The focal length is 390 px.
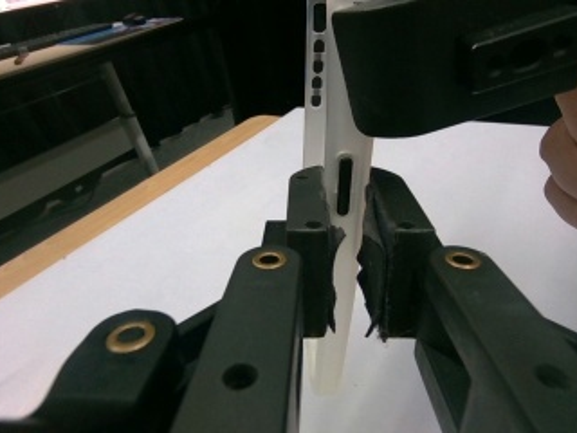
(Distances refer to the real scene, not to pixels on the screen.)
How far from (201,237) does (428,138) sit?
28.5 cm

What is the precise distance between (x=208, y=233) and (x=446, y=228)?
222mm

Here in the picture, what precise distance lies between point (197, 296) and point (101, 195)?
181.7cm

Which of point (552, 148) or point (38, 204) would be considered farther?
point (38, 204)

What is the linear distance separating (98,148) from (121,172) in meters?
0.425

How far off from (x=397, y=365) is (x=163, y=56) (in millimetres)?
2286

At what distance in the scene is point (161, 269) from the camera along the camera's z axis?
1.173 feet

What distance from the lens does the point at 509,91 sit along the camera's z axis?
0.070 metres

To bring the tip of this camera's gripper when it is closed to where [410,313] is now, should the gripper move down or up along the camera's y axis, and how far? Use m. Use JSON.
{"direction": "down", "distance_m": 0.020}

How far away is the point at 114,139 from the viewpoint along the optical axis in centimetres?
172.7

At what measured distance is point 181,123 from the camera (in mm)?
2361

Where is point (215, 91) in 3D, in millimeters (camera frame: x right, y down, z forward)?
(-449, -779, 2469)

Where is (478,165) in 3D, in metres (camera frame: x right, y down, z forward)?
(0.197, -0.053, 0.392)

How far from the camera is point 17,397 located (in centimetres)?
27.3

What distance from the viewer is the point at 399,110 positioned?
7.1cm

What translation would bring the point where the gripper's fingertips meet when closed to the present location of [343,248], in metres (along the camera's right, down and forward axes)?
(-0.003, 0.007, -0.004)

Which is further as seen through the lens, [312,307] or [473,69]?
[312,307]

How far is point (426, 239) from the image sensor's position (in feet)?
0.264

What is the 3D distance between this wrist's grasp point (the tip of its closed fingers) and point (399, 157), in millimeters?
348

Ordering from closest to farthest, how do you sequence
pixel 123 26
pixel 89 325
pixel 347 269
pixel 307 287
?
1. pixel 307 287
2. pixel 347 269
3. pixel 89 325
4. pixel 123 26

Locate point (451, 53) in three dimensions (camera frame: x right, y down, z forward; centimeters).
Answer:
(2.8, -2.8, 6.5)

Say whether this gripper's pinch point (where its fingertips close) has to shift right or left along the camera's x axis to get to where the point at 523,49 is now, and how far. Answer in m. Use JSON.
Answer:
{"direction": "right", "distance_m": 0.023}

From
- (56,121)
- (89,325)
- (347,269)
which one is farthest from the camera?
(56,121)

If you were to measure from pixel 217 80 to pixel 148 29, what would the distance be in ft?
4.271

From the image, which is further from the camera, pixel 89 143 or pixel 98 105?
pixel 98 105

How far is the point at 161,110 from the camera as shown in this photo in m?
2.251

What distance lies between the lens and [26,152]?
1.693 meters
